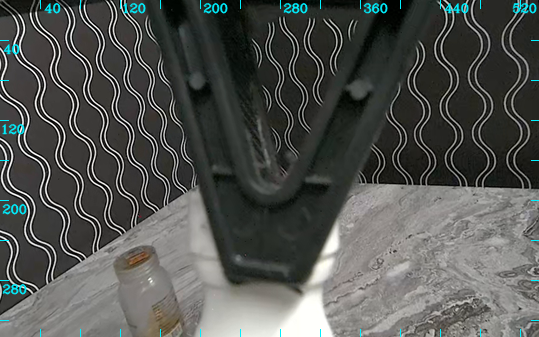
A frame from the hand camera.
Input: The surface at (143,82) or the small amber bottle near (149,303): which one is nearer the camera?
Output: small amber bottle near (149,303)
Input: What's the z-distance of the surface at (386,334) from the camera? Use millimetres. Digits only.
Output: 353
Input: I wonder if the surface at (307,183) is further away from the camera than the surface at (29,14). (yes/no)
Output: no
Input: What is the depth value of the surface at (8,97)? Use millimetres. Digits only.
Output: 581
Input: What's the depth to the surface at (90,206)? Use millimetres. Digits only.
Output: 676
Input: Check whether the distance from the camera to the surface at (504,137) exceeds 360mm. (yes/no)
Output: yes
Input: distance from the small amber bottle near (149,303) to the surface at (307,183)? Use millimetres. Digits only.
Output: 348
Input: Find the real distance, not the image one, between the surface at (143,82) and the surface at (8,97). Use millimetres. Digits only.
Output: 240
